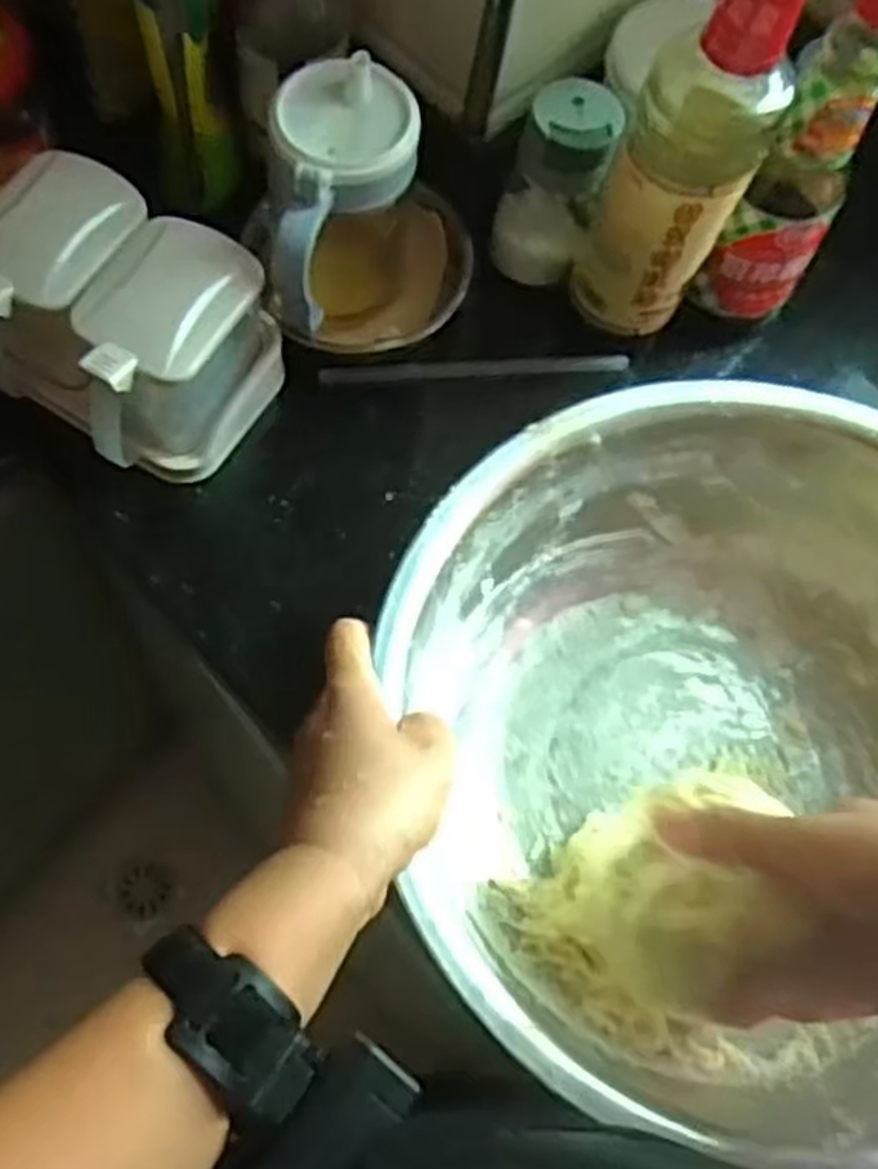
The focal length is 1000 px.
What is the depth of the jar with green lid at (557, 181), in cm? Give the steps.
Edge pixels: (590, 79), (512, 281)
Real span ≈ 12.5 cm
Apparent span = √((590 - 512)² + (281 - 79)²) = 217 px
Depth = focal length · real span / apparent span = 1000 · 12.5 / 217 = 57.6 cm
